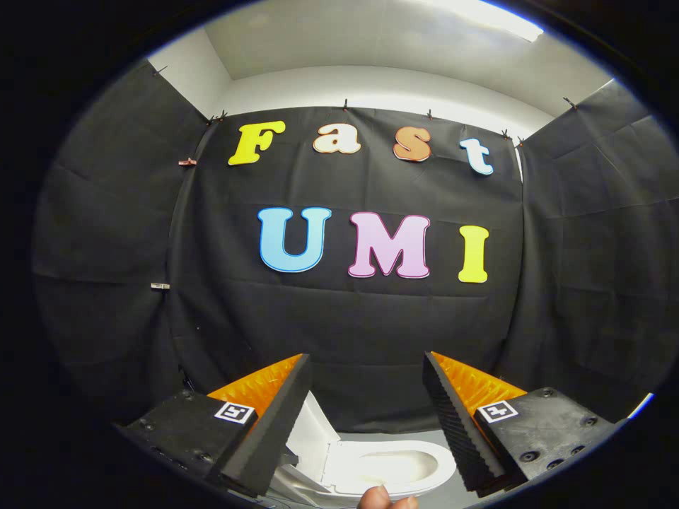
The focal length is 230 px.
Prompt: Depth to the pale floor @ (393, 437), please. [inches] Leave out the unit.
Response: 34.6

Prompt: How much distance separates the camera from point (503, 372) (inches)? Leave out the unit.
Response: 32.7

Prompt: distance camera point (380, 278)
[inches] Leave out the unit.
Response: 36.6

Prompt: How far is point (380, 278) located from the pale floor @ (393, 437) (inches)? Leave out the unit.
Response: 42.6

